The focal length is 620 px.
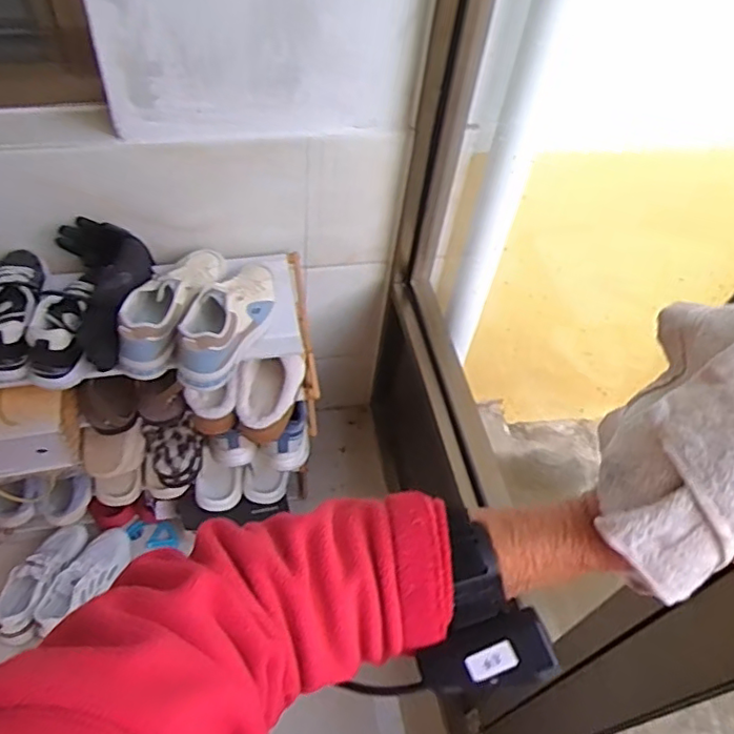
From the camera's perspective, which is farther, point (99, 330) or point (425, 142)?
point (425, 142)

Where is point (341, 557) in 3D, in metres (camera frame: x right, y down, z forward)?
(-0.014, 0.100, 0.328)

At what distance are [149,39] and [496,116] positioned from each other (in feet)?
1.87

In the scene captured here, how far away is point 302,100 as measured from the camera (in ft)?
3.28

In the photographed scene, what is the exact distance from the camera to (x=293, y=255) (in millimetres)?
1225

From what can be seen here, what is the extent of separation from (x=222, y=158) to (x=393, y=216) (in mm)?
346

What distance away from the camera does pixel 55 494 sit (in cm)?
119.4

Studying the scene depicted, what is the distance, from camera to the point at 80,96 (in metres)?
1.14

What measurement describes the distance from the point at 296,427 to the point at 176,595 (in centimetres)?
89.8

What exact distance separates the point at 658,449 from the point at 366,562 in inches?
6.19

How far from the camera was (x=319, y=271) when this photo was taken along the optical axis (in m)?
1.29

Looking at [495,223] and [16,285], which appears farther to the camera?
[495,223]

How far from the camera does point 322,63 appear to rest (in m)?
0.97

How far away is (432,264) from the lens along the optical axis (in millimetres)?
1285

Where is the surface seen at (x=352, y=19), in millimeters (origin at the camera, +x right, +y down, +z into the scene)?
(-22, -519, 922)

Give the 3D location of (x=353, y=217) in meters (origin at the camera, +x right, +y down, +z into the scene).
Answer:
(-0.026, -0.288, 1.190)

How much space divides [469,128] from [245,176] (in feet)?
1.32

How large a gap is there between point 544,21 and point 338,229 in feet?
1.60

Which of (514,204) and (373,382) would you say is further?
(373,382)

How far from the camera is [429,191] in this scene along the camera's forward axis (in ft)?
3.70

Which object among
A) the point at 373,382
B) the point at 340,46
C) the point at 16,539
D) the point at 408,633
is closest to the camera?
the point at 408,633

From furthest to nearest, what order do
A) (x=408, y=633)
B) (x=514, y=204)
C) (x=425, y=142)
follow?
(x=514, y=204) > (x=425, y=142) > (x=408, y=633)

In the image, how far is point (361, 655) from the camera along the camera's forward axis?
34.0 centimetres
